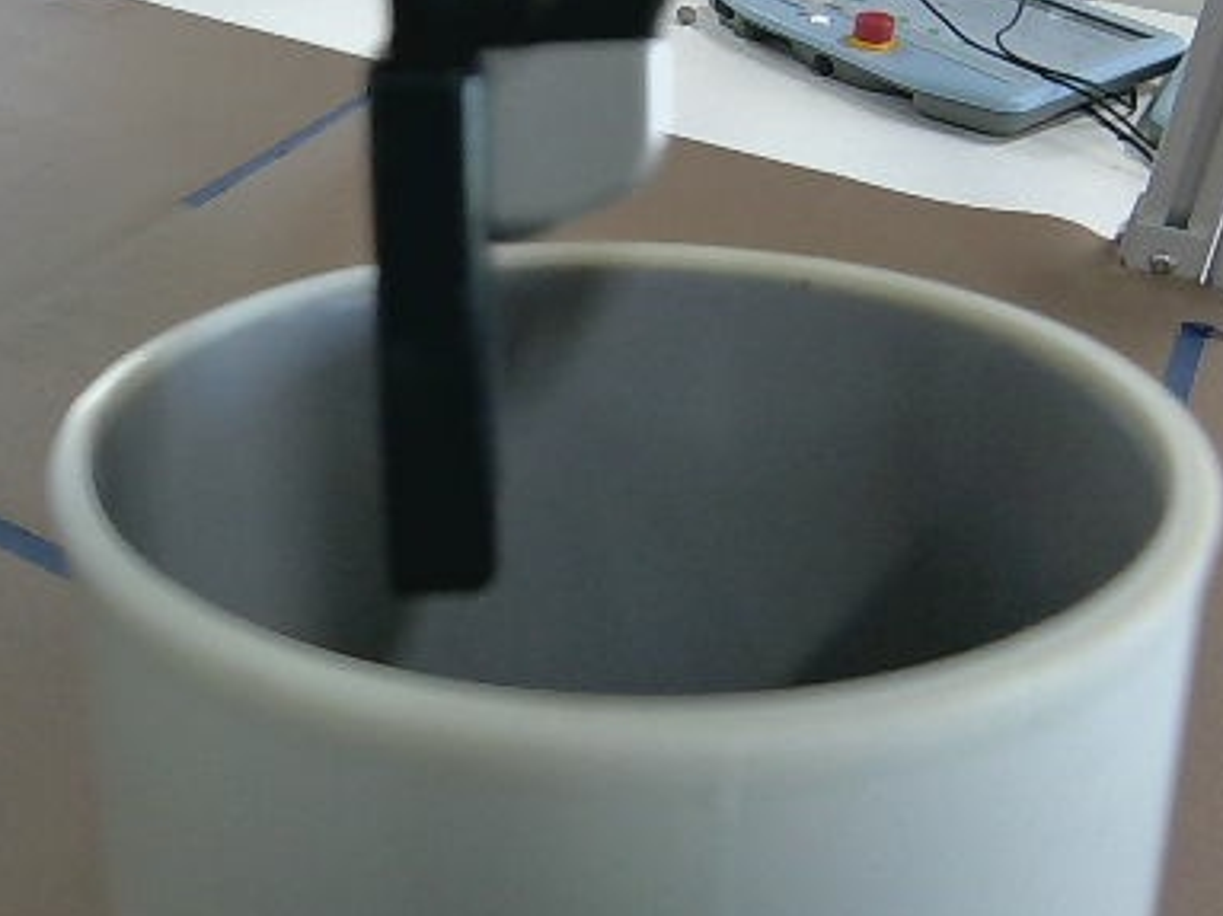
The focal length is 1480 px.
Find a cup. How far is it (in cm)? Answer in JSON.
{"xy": [793, 735], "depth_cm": 8.2}
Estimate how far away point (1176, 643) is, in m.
0.100
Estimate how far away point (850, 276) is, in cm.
13.4
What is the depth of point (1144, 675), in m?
0.096
